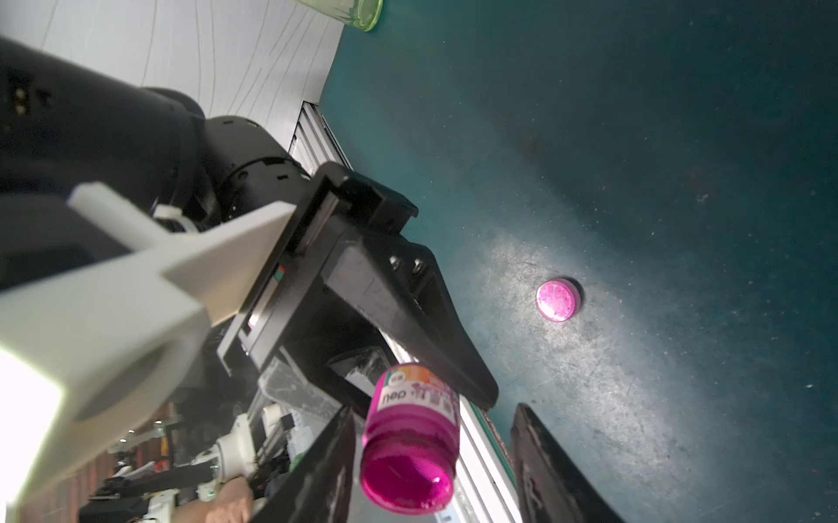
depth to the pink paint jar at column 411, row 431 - 3.6 inches
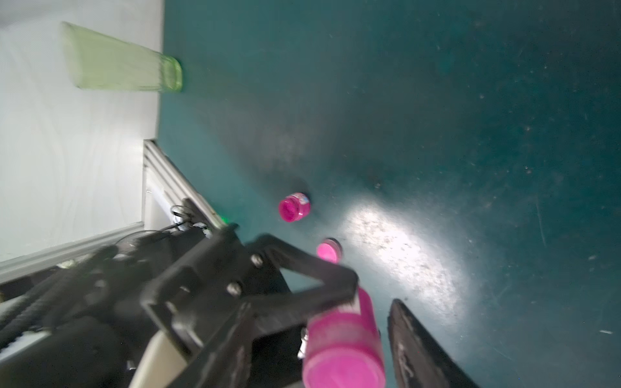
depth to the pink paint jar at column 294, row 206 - 11.4 inches
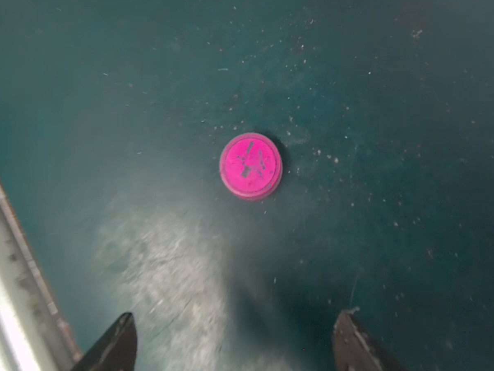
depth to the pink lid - 5.8 inches
